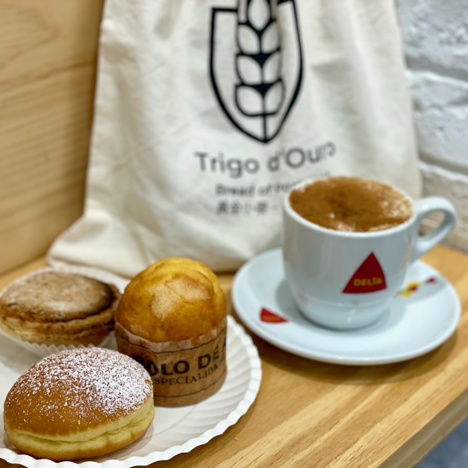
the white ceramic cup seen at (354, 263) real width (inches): 3.8
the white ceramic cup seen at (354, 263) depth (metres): 0.572
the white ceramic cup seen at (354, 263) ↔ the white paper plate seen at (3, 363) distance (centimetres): 22.7
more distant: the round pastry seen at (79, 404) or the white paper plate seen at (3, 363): white paper plate
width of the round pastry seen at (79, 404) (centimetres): 8.1
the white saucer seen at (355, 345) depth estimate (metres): 0.598
